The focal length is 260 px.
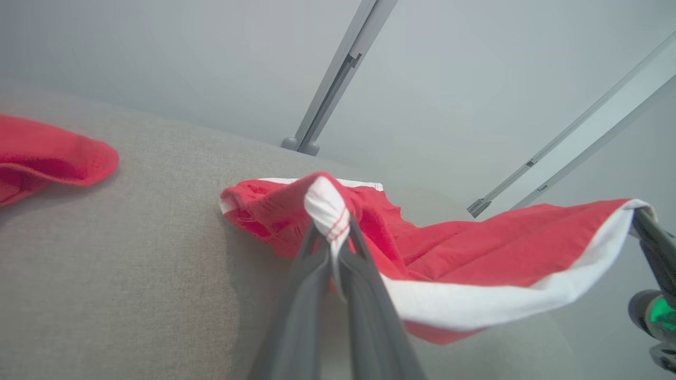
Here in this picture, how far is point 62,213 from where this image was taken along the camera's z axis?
182mm

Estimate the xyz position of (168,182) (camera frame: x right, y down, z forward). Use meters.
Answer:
(-0.163, 0.000, 0.250)

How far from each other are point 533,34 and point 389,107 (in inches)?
17.37

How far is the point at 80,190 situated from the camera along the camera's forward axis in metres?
0.200

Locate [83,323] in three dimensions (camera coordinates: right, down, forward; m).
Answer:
(-0.153, 0.086, 0.149)

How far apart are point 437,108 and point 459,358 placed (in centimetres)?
68.0

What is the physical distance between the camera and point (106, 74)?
1.566 feet

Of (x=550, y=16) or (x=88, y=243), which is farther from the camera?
(x=550, y=16)

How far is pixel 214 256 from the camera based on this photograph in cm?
22.0

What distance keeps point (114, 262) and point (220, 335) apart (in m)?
0.092

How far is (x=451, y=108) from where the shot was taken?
0.803 m

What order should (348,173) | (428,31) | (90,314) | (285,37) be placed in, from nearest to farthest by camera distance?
(90,314) < (348,173) < (285,37) < (428,31)

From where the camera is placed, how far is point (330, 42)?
0.569 metres

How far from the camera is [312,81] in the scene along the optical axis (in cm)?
61.9

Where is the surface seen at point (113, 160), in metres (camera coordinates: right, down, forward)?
(-0.192, -0.019, 0.219)

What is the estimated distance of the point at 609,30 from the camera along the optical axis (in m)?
0.748

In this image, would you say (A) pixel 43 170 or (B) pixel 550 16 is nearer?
(A) pixel 43 170

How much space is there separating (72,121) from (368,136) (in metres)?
0.660

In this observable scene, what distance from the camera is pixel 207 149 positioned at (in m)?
0.319

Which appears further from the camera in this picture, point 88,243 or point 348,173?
point 348,173

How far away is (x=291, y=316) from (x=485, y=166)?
1196mm

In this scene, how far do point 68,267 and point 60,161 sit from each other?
77mm

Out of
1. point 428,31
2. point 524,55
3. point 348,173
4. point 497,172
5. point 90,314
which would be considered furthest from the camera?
point 497,172
